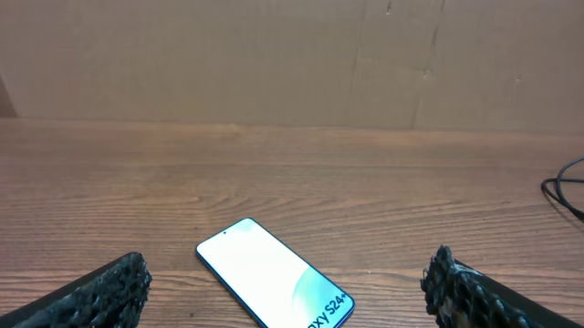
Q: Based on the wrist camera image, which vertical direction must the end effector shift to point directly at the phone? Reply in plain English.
Looks like down.
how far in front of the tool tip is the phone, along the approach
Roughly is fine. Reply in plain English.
That'd be 118mm.
